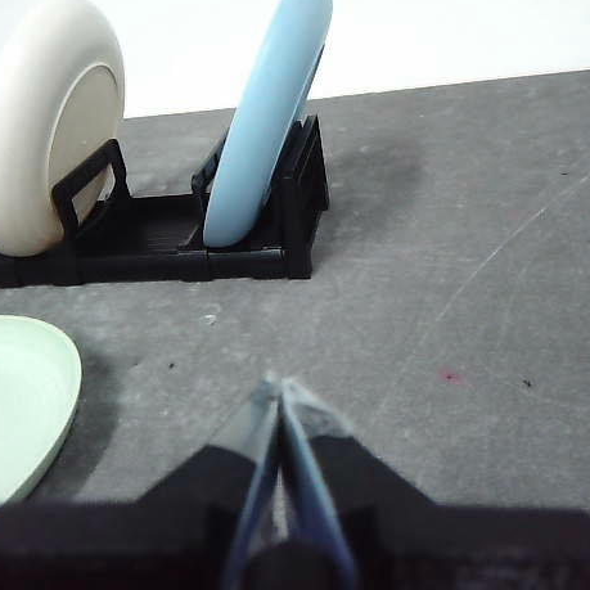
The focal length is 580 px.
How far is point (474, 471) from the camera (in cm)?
24.9
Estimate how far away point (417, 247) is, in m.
0.41
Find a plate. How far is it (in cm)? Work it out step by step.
Location: (55, 91)
Endpoints: (2, 253), (88, 2)
Size in pixels = sqrt((88 - 2)^2 + (253 - 2)^2) = 265 px
Physical size ≈ 18.2 cm
Distance from the camera = focal length * physical size / size in pixels = 580 * 18.2 / 265 = 39.8 cm
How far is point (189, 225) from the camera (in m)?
0.49
